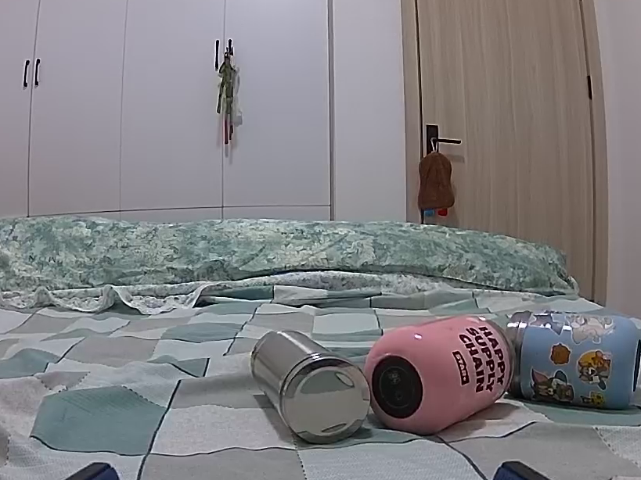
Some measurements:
Width of the pink cup @ (x=433, y=374) please. Use cm. Roughly is fine. Write numbers in words. Seven centimetres.
Distance of the blue cartoon cup @ (x=573, y=360) from the lens, in cm? Roughly is fine. Write numbers in words. Forty-four centimetres.
how far is it the blue cartoon cup @ (x=573, y=360) to the pink cup @ (x=433, y=374)
Use cm. Roughly is fine. Write numbers in words. Fourteen centimetres.
